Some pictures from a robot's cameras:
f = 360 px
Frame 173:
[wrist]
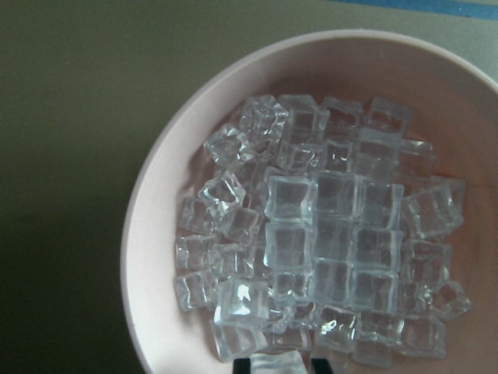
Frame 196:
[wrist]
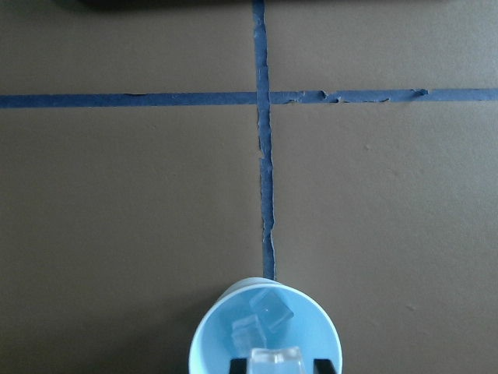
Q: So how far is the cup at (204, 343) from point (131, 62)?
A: 20.7 cm
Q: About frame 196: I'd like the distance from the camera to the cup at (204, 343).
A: 21.7 cm
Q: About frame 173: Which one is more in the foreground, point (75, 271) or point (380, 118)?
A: point (380, 118)
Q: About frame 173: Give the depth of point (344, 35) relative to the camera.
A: 15.5 cm
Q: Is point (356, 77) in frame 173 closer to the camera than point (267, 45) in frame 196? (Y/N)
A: Y
